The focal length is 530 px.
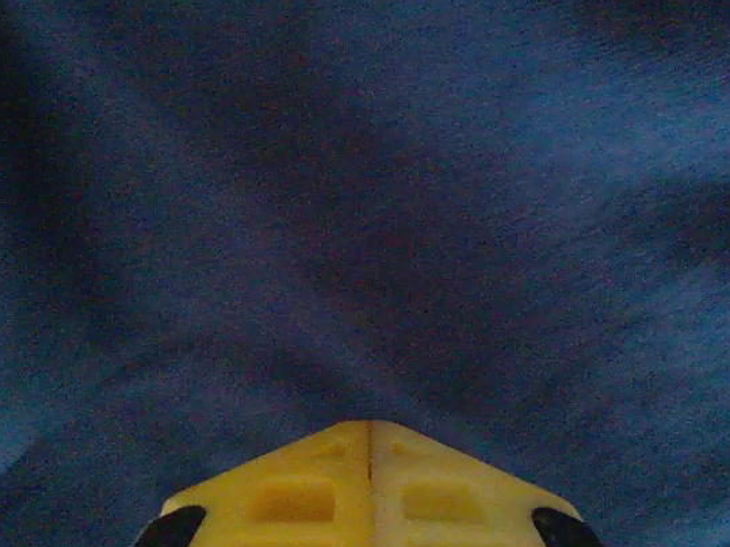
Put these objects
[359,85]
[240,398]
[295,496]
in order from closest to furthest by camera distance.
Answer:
[295,496] → [359,85] → [240,398]

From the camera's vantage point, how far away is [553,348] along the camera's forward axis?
106mm

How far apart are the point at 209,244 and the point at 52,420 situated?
62 mm

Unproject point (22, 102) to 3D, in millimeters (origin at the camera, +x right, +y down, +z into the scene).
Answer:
(-71, -36, 108)

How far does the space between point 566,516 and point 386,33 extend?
8.1 centimetres

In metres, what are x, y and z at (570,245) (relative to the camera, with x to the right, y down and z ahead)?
(0.039, -0.005, 0.100)

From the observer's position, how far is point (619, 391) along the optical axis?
0.11 m

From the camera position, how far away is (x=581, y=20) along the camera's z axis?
0.09 m

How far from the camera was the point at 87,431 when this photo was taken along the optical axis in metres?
0.13

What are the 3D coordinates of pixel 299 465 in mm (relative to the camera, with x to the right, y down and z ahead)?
(-9, 27, 75)

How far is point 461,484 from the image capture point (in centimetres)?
7.2

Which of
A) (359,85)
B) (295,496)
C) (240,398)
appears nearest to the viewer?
(295,496)

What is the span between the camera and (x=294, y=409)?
4.60 inches

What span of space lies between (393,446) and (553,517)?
0.087ft

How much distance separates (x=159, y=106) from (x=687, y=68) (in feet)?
0.32

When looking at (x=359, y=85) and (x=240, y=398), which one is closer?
(x=359, y=85)

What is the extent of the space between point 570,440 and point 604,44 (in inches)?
3.02

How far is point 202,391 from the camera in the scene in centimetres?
11.9

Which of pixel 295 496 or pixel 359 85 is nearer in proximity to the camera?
pixel 295 496

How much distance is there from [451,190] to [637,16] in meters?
0.04

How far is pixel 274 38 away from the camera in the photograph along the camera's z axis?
0.10 m

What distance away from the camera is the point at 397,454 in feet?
0.26
